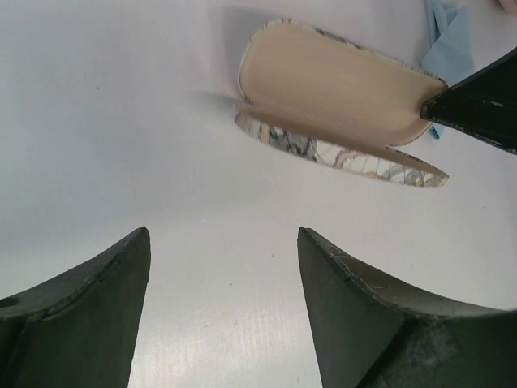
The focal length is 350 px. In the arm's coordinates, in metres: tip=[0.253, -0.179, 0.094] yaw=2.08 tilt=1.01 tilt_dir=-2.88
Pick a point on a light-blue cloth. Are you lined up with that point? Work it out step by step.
Light-blue cloth: pixel (446, 62)
Going straight down, the gripper lands at: (177, 232)
Error right in the image ≈ 0.237 m
Error up in the image ≈ 0.146 m
Image right, in the arm's axes = (cos(yaw), sin(yaw)) = (cos(2.08), sin(2.08)) = (-0.487, 0.873)
Image up, in the arm's axes = (-sin(yaw), cos(yaw)) = (-0.873, -0.487)
Move = error right * image right + error up * image up = 0.237 * (-0.487, 0.873) + 0.146 * (-0.873, -0.487) = (-0.243, 0.136) m
Goal = tip + move = (0.253, -0.179) + (-0.243, 0.136) = (0.010, -0.043) m
Length of the move = sqrt((-0.243)^2 + 0.136^2) = 0.278 m
Lined up (within 0.02 m)? 0.278 >= 0.02, so no
